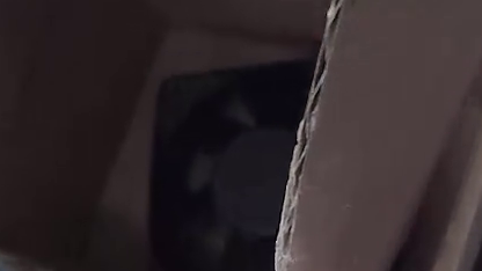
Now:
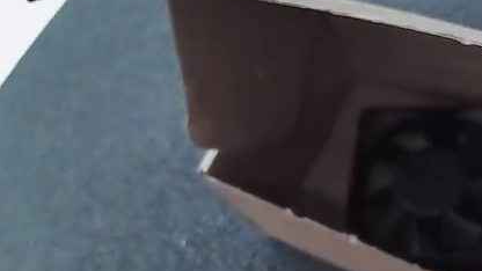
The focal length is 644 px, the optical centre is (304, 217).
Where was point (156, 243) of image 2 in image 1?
out of view
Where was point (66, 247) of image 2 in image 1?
out of view
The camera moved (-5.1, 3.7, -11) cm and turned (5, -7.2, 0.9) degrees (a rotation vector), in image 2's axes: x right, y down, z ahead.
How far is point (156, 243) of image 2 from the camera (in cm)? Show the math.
Same point in image 1: out of view, so can't triangulate
Depth ≈ 43.4 cm
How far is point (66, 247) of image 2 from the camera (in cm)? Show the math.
Same point in image 1: out of view, so can't triangulate
Depth ≈ 46.4 cm
